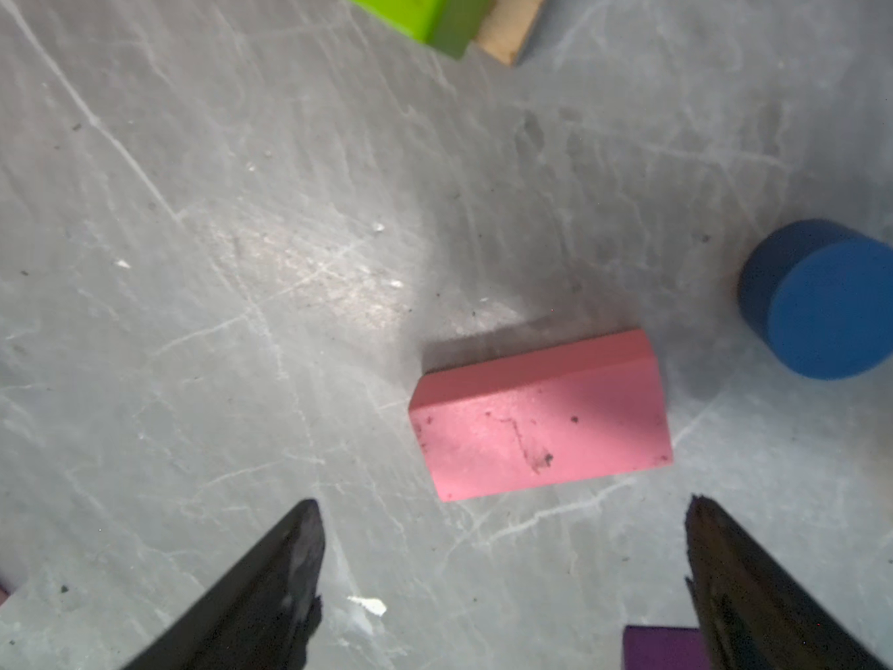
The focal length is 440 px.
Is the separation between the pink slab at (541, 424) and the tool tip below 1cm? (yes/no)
No
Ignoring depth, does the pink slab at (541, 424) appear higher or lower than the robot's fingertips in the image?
Higher
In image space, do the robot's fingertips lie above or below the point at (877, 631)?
Above
